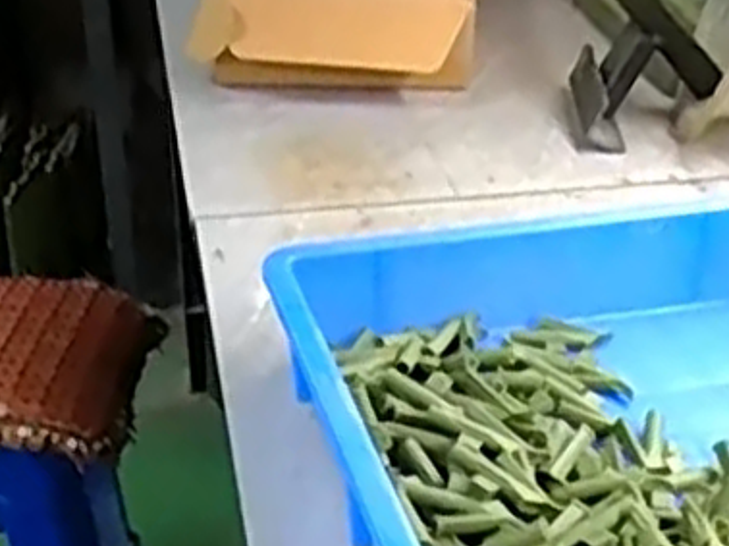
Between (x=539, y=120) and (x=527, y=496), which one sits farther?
(x=539, y=120)

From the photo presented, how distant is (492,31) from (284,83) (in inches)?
10.04

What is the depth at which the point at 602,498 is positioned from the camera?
673 mm

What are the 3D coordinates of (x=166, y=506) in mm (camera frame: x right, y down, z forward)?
(-301, 357, 1888)

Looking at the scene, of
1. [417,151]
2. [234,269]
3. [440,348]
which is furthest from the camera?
[417,151]

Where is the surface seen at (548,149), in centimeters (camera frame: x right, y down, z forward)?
(16.1, -10.9, 112.2)

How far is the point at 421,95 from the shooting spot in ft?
4.014

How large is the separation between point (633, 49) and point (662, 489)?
55.2 centimetres

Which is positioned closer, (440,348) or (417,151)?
(440,348)

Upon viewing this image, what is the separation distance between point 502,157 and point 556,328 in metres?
0.295

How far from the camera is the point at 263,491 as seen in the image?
69.9 cm

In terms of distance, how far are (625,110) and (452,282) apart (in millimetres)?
437

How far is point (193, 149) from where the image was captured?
44.04 inches

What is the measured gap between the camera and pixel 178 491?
6.211 feet

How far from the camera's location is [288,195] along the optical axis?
1032mm

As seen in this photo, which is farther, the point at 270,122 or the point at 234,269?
the point at 270,122

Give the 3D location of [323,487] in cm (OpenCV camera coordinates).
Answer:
(-2.3, 12.0, 69.9)

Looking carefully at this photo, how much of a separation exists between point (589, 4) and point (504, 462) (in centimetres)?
92.5

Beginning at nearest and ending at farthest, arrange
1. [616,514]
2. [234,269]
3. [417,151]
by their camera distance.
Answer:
[616,514] < [234,269] < [417,151]

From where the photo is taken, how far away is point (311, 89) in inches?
48.68

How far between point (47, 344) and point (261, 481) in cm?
58.0

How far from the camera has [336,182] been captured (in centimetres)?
105.0

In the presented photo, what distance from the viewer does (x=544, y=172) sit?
108.4cm
